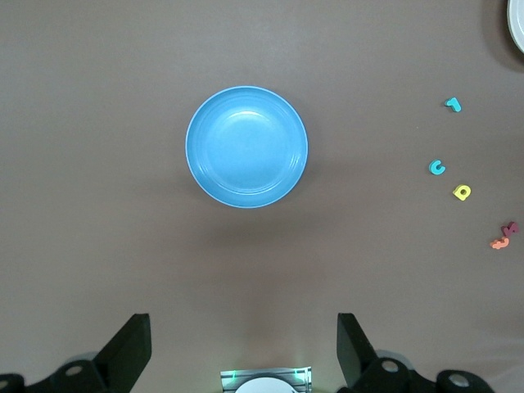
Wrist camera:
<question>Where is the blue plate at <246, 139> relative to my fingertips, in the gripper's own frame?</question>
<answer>Left 0.020 metres / up 0.130 metres / forward 0.373 metres.</answer>
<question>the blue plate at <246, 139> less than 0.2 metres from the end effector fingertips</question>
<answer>No.</answer>
